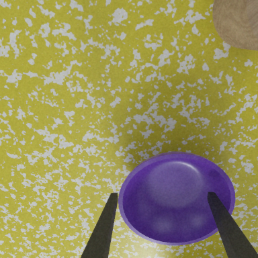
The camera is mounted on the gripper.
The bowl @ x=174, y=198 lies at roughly 0.172 meters from the camera.
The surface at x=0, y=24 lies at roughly 0.137 meters from the camera.
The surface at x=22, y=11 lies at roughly 0.132 meters from the camera.
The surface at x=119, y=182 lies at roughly 0.175 meters from the camera.
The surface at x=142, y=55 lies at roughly 0.135 meters from the camera.
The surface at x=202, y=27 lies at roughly 0.126 meters from the camera.
